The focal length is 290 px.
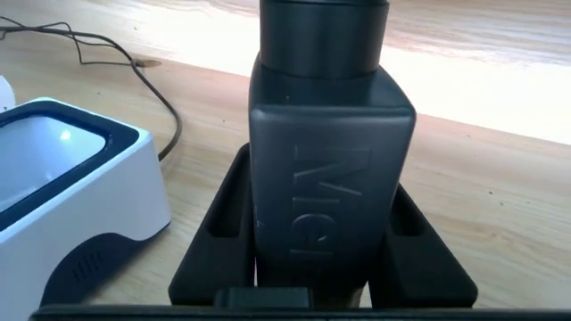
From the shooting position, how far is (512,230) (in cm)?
22.0

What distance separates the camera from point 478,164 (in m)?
0.292

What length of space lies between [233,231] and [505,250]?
0.212 m

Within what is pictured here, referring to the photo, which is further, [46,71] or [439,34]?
[46,71]

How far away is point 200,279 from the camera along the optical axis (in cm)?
6.6

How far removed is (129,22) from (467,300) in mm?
595

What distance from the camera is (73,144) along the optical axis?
0.156 m

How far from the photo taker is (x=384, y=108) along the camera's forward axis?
61mm

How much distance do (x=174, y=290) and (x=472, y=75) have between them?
0.397 m

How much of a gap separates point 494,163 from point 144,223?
0.324 meters

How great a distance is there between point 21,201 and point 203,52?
0.412 m

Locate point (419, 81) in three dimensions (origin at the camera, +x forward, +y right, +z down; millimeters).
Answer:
(370, 172, -102)

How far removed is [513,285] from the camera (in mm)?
179

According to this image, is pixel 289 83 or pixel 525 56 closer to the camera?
pixel 289 83

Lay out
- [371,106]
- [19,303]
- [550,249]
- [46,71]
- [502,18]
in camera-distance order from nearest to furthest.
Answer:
[371,106] → [19,303] → [550,249] → [502,18] → [46,71]

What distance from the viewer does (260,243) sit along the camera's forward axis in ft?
0.257

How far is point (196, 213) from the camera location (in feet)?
0.666

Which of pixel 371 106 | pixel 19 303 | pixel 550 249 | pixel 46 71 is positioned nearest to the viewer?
pixel 371 106

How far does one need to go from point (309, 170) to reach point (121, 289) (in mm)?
136

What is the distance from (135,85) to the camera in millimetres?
396

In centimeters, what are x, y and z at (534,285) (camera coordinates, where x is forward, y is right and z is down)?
(18.1, 15.6, 7.7)

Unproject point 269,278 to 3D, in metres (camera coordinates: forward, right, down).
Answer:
(0.085, -0.004, 0.034)

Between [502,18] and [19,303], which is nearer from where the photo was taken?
[19,303]
